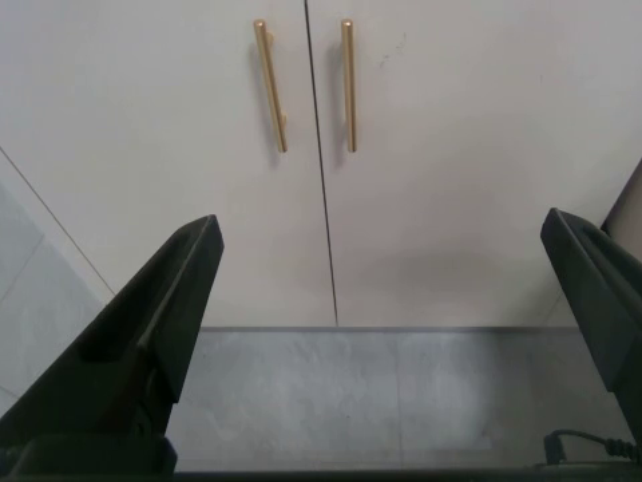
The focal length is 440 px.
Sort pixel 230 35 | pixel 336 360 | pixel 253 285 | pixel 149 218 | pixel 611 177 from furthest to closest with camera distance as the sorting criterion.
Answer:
1. pixel 336 360
2. pixel 253 285
3. pixel 149 218
4. pixel 611 177
5. pixel 230 35

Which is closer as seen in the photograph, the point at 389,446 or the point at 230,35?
the point at 230,35

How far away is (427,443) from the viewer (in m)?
0.785

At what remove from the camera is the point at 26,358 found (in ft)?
2.093

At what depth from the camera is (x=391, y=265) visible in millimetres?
695

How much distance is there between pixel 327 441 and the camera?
0.804 m

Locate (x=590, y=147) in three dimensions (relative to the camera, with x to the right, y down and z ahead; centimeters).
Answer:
(32.6, -11.3, 50.8)

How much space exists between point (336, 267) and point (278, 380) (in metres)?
0.319

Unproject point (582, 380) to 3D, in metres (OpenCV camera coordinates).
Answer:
(0.523, 0.280, 0.834)

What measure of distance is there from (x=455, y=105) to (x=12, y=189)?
22.55 inches

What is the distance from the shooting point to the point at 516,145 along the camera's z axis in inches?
20.10

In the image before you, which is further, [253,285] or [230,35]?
[253,285]

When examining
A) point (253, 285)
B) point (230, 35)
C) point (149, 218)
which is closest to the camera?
point (230, 35)

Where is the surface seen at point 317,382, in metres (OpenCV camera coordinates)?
(-0.006, 0.283, 0.876)

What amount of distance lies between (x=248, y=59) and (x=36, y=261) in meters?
0.452

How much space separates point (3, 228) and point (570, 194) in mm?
756

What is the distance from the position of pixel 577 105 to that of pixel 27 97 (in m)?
0.601

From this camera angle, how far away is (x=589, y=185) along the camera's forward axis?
0.553 metres

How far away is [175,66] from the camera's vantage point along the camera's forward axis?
1.501ft

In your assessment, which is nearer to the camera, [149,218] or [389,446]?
[149,218]

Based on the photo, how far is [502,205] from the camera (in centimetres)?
58.6

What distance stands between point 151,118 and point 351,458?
643 mm

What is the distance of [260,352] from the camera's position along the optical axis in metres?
0.924
